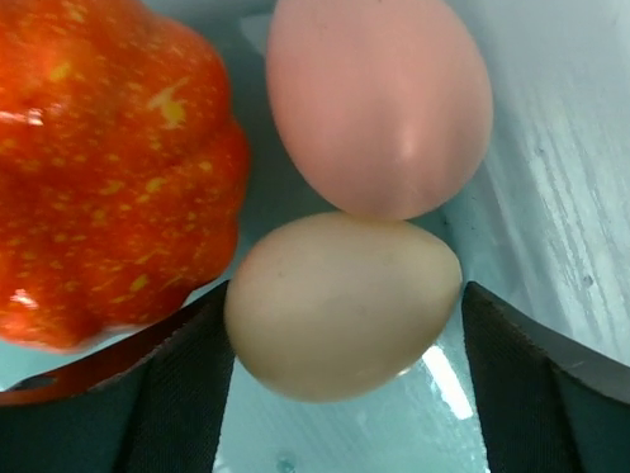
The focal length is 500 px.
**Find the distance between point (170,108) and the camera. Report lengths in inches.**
It's about 3.7 inches away.

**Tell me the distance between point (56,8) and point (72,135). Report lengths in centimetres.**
~2.1 centimetres

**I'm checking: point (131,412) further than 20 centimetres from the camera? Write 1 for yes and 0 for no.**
0

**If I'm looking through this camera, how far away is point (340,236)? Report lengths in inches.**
Roughly 4.6 inches from the viewpoint.

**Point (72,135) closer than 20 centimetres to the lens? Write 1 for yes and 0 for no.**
1

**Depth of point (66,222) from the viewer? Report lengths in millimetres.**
That's 97 millimetres.

